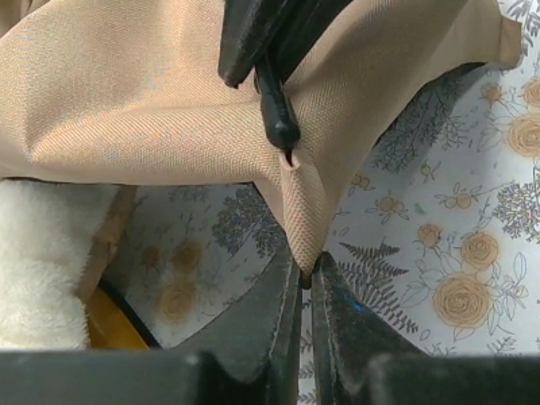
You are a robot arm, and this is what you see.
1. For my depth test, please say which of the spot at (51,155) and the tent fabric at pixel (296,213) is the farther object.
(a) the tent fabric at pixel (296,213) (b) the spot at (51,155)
b
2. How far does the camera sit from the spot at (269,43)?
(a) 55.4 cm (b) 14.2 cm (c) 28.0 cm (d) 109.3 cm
b
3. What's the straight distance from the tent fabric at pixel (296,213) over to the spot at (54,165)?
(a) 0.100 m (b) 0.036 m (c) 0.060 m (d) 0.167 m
a
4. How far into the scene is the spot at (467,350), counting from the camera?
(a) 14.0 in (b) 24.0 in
a
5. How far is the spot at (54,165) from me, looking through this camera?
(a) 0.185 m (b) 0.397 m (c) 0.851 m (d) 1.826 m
a
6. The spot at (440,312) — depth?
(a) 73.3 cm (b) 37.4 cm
b
